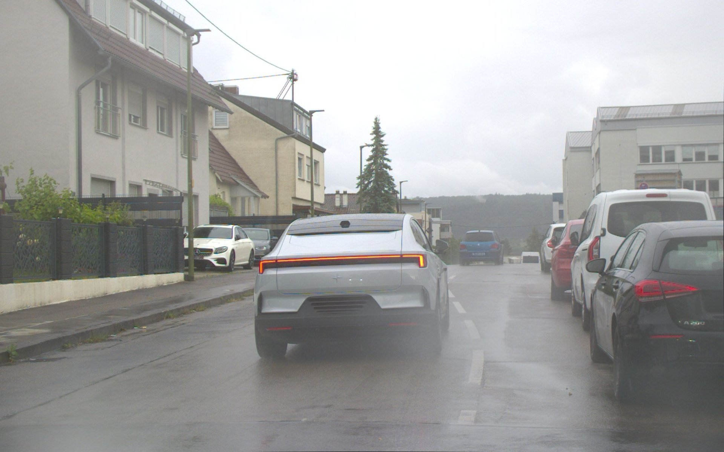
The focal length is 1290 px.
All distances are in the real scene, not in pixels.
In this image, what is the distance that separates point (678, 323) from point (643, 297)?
1.08ft

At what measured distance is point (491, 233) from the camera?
54.4 m

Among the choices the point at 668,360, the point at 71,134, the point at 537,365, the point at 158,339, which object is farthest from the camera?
the point at 71,134

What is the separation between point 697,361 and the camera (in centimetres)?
960

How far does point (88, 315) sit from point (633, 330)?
41.7 feet

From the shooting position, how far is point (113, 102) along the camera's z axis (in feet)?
121

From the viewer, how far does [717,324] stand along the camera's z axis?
9573 millimetres

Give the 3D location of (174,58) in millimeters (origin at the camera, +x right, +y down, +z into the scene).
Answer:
(-6292, -5491, 43867)

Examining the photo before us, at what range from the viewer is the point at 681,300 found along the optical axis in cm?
966

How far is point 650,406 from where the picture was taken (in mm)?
9709

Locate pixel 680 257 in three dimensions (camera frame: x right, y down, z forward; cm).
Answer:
(242, 27, 974)

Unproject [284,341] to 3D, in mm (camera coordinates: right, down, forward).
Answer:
(-731, 1169, 12606)

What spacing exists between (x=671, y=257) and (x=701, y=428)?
129 cm

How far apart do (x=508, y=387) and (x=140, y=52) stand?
2831cm

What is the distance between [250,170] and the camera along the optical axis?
68315mm

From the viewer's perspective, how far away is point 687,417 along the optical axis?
9.52 m

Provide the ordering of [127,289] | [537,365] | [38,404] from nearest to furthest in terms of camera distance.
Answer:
[38,404] < [537,365] < [127,289]

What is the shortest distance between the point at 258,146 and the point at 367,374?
188ft

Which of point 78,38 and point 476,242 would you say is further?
point 476,242

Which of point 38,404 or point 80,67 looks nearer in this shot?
point 38,404

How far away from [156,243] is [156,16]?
1536 centimetres

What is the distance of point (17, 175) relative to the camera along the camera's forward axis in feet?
113

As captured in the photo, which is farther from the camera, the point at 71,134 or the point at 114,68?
the point at 114,68
